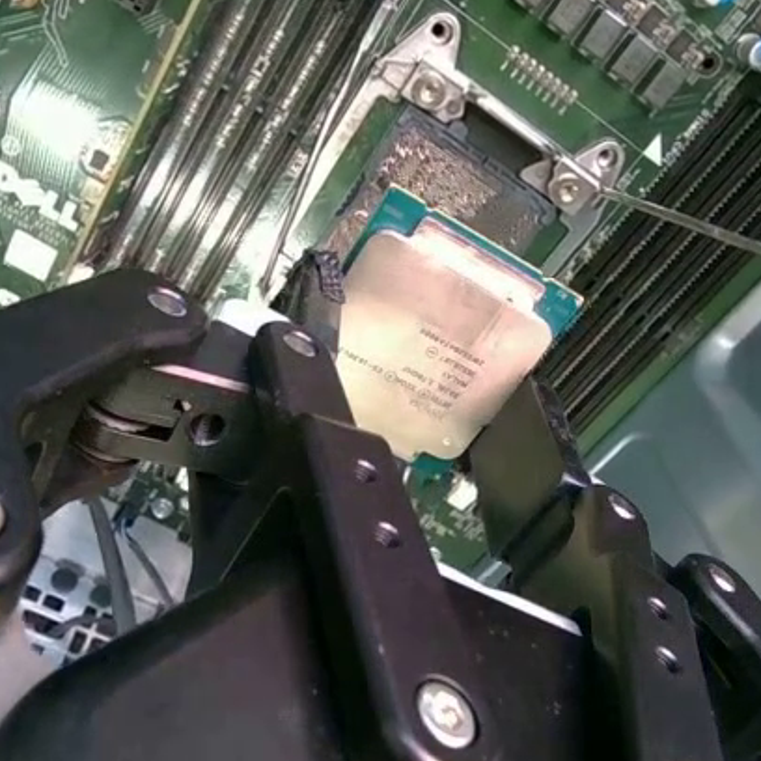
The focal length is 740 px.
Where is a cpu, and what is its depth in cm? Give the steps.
Location: (446, 345)
Edge pixels: (345, 260), (511, 393)
Span in the image = √((511 - 345)² + (393 - 260)²) = 213 px
True span ≈ 4.5 cm
Depth = focal length · true span / span in the image = 740 · 4.5 / 213 = 15.6 cm
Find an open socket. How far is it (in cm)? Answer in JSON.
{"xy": [450, 161], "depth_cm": 20.1}
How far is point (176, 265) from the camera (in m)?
0.22
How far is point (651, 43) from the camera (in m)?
0.18
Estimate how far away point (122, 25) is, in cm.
18.6
